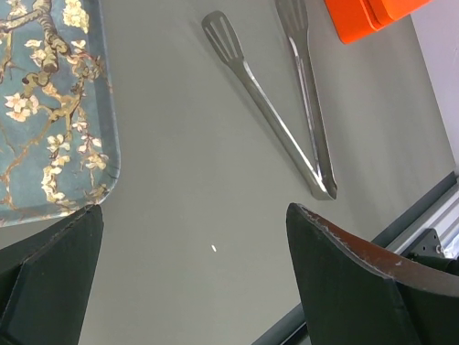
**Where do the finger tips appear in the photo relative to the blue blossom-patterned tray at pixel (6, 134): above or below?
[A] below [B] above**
[A]

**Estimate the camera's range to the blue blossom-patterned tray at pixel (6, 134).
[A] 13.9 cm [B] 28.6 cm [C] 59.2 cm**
[B]

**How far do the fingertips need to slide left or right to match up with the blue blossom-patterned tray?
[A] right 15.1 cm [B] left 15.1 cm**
[B]

